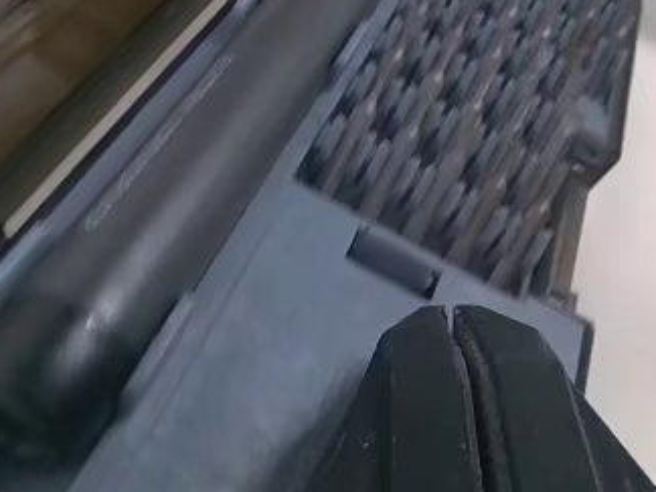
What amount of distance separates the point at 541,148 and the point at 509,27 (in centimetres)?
3.4

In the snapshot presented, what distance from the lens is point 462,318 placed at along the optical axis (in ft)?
0.299

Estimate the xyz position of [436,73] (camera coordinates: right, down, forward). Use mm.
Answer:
(20, -32, 148)

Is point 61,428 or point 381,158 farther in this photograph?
point 381,158

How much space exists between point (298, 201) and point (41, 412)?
49 millimetres

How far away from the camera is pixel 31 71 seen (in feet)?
0.460

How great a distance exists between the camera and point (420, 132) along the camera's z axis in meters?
0.138

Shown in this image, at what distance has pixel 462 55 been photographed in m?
0.155

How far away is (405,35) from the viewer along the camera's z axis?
152 mm

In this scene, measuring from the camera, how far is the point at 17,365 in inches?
3.54

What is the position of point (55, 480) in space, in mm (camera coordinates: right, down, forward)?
(-30, 26, 88)

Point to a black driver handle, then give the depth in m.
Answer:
[175,219], 0.108 m

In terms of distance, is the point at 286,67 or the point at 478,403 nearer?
the point at 478,403

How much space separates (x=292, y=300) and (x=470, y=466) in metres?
0.051

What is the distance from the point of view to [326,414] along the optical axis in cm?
10.0

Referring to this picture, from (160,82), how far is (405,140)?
0.041m

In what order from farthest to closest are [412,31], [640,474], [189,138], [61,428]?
1. [412,31]
2. [189,138]
3. [61,428]
4. [640,474]

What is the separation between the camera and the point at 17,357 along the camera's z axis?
9.0 cm
